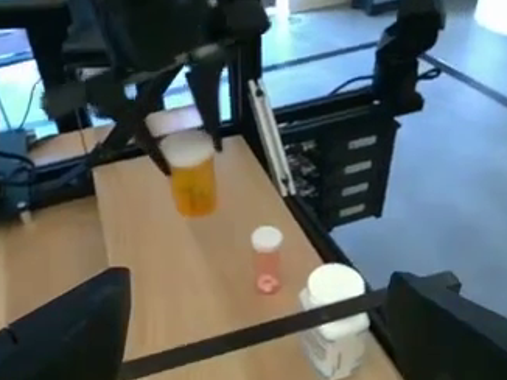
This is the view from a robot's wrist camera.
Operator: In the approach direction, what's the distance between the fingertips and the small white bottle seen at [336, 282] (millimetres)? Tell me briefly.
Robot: 215 millimeters ahead.
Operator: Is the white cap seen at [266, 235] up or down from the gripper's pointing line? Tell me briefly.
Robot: It's down in the gripper's frame.
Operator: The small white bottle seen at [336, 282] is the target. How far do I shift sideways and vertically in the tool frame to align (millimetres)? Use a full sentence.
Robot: It's 74 millimeters right and 113 millimeters down in the gripper's frame.
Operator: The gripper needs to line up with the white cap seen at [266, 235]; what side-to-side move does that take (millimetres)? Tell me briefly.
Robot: It comes to 33 millimeters right.
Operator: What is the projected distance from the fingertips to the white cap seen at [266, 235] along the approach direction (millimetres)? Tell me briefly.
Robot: 296 millimeters or so.
